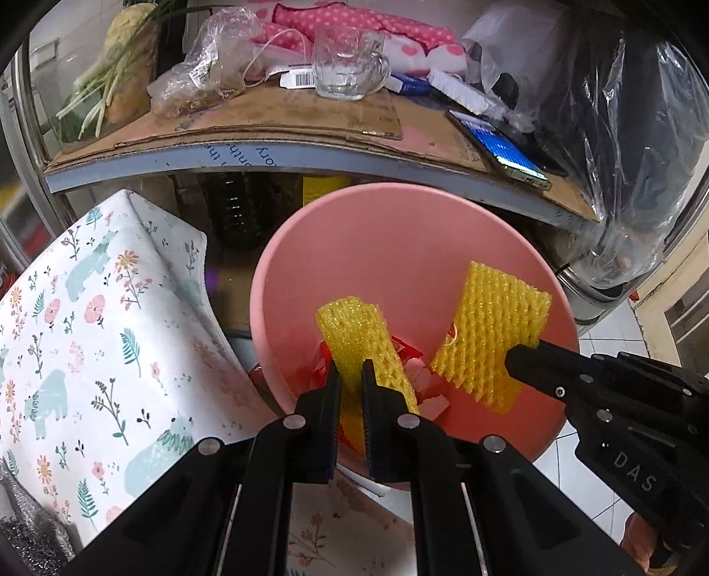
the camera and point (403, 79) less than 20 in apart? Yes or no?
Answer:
Yes
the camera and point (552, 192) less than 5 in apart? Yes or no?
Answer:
No
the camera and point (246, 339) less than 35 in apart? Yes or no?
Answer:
Yes
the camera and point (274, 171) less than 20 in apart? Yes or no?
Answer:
Yes
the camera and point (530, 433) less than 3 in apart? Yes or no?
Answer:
No
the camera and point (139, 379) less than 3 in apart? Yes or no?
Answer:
No
